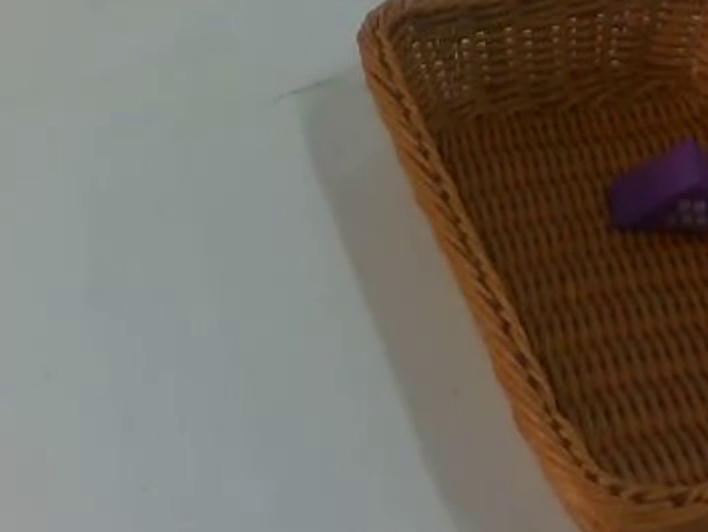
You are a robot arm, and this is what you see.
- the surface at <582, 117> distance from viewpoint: 0.635 metres
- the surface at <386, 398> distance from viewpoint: 0.512 metres
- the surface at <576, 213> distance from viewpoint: 0.585 metres
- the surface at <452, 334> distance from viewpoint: 0.539 metres
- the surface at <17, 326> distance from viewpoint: 0.530 metres
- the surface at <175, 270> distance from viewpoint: 0.559 metres
